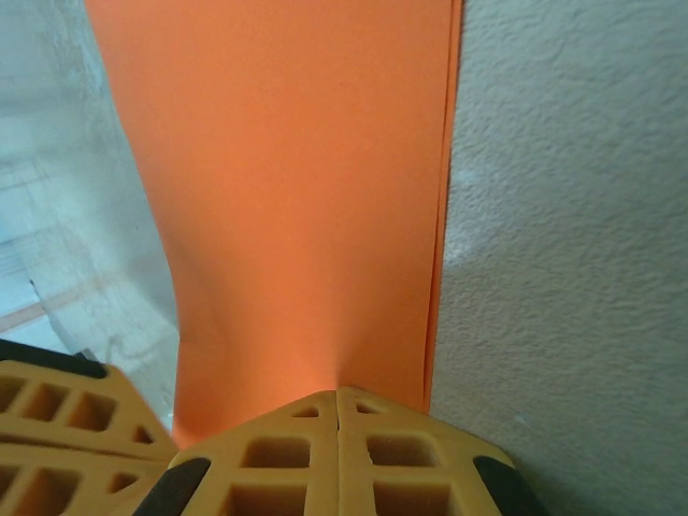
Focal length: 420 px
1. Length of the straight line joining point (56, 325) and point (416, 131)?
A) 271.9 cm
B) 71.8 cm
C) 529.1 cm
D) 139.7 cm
B) 71.8 cm
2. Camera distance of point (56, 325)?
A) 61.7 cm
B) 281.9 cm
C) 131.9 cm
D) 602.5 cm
A) 61.7 cm
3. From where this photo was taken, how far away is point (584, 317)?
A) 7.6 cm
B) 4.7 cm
B) 4.7 cm
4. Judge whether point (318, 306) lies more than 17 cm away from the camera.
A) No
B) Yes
A) No
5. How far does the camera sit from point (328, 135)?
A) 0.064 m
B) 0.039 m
A) 0.064 m
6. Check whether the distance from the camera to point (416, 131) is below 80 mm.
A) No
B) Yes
B) Yes
